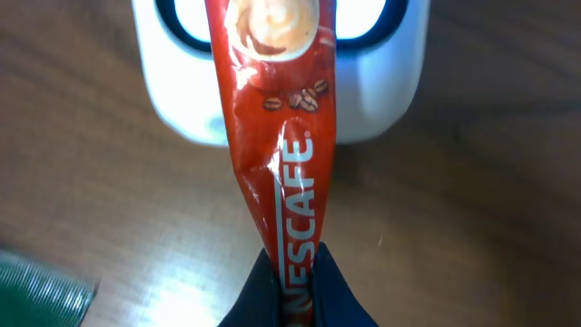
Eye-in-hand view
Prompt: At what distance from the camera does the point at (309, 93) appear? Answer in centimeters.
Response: 6.5 cm

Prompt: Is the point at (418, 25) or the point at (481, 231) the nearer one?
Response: The point at (418, 25)

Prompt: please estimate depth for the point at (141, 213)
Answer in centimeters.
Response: 15.3 cm

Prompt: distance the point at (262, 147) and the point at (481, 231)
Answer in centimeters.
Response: 14.6 cm

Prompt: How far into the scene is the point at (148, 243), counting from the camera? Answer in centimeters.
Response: 15.4 cm

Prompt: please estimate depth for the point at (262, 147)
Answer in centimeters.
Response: 6.7 cm

